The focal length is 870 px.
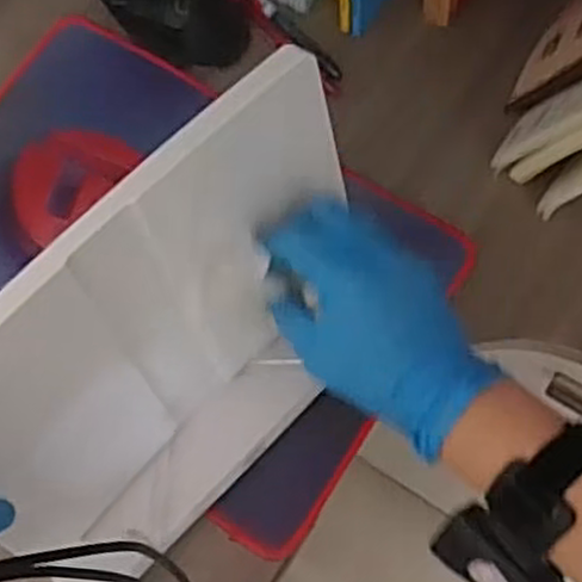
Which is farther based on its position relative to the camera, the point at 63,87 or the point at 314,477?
the point at 63,87

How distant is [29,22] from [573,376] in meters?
0.477

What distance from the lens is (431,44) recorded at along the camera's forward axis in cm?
65.9

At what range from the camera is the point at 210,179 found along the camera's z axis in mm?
410

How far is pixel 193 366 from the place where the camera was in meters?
0.492

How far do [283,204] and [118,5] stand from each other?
0.257m

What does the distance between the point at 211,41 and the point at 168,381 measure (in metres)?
0.262

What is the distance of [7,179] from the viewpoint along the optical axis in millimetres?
584

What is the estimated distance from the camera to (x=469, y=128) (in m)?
0.629

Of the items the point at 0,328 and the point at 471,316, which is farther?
the point at 471,316

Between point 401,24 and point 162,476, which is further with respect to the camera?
point 401,24

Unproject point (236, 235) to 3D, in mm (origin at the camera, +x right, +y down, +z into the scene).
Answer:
(-28, -27, 433)

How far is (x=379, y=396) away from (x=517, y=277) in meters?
0.206

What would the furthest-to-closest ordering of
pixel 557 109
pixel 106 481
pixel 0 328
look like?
pixel 557 109 > pixel 106 481 > pixel 0 328

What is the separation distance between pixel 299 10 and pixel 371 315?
1.036 feet

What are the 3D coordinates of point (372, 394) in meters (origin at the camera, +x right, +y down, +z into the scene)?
(0.039, 0.051, 0.427)

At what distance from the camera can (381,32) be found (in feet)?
2.139

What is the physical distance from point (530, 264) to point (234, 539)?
0.871ft

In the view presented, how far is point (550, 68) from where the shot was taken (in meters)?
0.593

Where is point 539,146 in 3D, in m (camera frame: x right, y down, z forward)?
(0.158, -0.092, 0.579)

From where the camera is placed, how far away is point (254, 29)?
62.8 centimetres

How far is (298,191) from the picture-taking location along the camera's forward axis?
45.0 cm

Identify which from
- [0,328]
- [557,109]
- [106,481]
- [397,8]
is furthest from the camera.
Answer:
[397,8]
